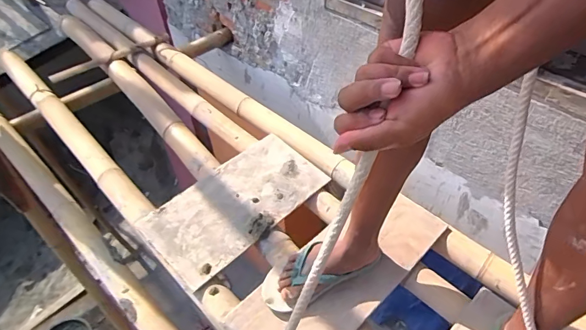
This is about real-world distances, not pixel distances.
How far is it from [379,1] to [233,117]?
536 millimetres

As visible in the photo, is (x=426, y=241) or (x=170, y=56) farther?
(x=170, y=56)

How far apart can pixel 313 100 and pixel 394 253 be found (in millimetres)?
673

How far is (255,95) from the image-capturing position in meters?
1.673

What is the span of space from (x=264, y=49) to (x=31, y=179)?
0.872 m

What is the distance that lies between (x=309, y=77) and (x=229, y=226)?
641mm

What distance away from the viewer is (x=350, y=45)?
1.135 metres

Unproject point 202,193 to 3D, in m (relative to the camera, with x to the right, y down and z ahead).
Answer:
(-0.228, 0.071, 0.999)

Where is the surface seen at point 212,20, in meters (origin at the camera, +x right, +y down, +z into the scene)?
(-0.334, -0.601, 1.642)

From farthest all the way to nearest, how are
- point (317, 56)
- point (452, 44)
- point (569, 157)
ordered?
point (317, 56)
point (569, 157)
point (452, 44)

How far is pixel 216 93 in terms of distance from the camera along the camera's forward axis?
1306 mm

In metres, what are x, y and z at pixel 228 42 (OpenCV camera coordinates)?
(-0.269, -0.517, 1.664)

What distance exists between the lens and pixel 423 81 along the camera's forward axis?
1.003ft

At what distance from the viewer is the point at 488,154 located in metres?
0.989

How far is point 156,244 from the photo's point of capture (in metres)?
0.910

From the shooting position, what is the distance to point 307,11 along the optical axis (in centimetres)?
119.1

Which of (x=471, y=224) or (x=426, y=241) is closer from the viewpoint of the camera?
(x=426, y=241)

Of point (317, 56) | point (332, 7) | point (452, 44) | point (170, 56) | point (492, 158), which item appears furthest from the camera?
point (170, 56)

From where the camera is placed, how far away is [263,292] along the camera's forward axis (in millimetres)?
814

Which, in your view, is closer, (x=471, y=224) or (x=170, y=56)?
(x=471, y=224)

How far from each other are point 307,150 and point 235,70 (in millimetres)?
726

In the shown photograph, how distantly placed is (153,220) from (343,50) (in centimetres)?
70.9

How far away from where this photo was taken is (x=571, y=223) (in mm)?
516
